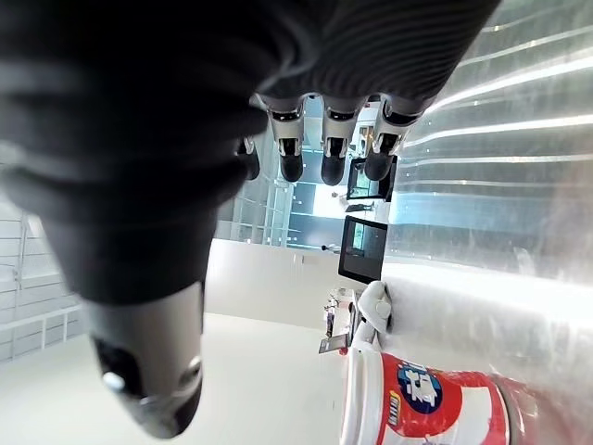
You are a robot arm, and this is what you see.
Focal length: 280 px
Is the surface at x=567, y=424 further away from the camera than the surface at x=335, y=19? Return a boolean. Answer: True
The surface at x=543, y=132 is how far from the camera? Answer in a sentence. Answer: In this image, the depth of the surface at x=543, y=132 is roughly 19.6 cm.
Depth to the surface at x=561, y=309, please. Answer in a sentence. Answer: From where the picture was taken, the surface at x=561, y=309 is about 16.0 cm away.
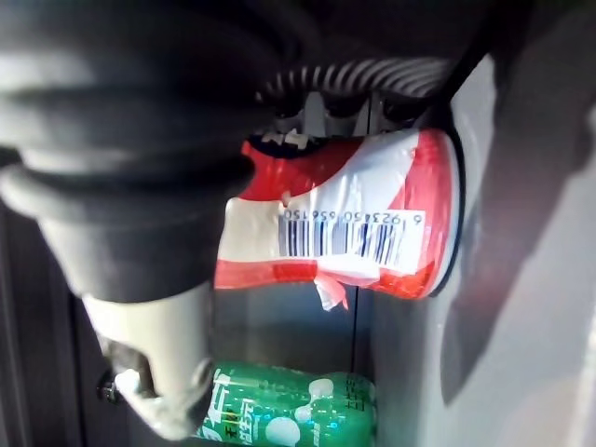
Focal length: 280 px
Is the surface at x=487, y=308 further away from the camera than the surface at x=376, y=395? Return a boolean. Answer: False
The surface at x=361, y=171 is how far from the camera? Answer in a sentence. Answer: In this image, the depth of the surface at x=361, y=171 is roughly 8.5 cm.
Depth to the surface at x=287, y=76, please. Answer in a sentence. Answer: From where the picture was taken, the surface at x=287, y=76 is about 7.1 cm away.
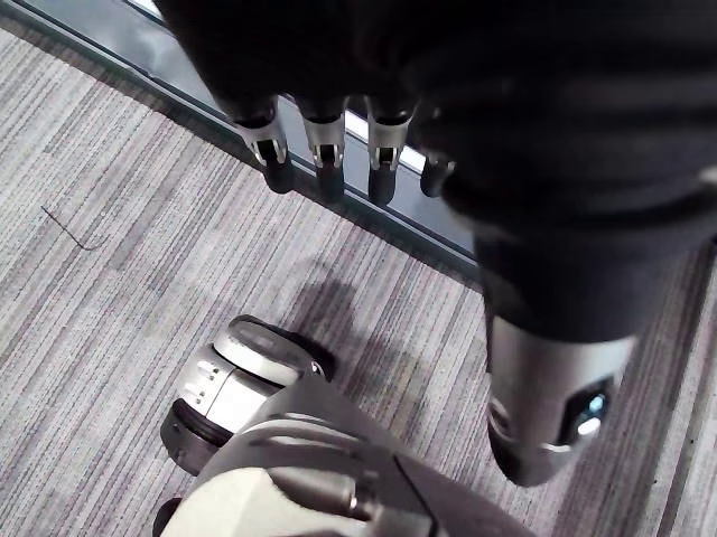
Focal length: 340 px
Is the surface at x=91, y=317 further away from the camera than the surface at x=621, y=349? Return a boolean. Answer: True
The surface at x=159, y=166 is how far from the camera? Answer in a sentence. Answer: In this image, the depth of the surface at x=159, y=166 is roughly 55.7 cm.
Depth to the surface at x=585, y=374, please. Answer in a sentence. Answer: From where the picture was taken, the surface at x=585, y=374 is about 7.8 cm away.
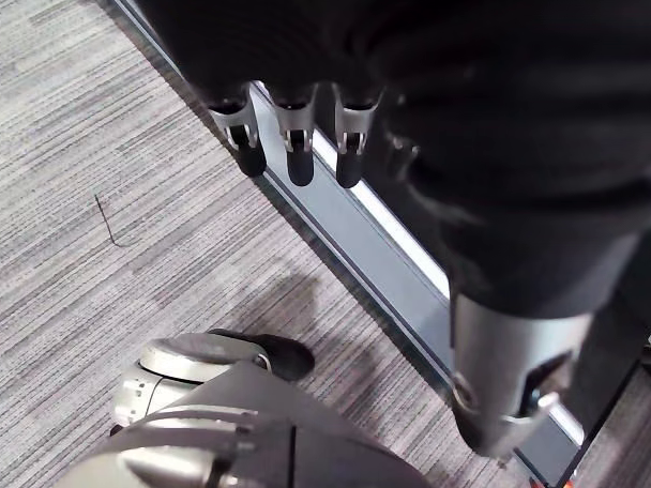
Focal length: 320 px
Is the surface at x=247, y=280 further away from the camera than the surface at x=251, y=15? Return a boolean. Answer: True
The surface at x=46, y=228 is how far from the camera? Answer in a sentence. Answer: In this image, the depth of the surface at x=46, y=228 is roughly 54.4 cm.
Depth to the surface at x=349, y=340, please. Answer in a sentence. Answer: From where the picture was taken, the surface at x=349, y=340 is about 55.5 cm away.
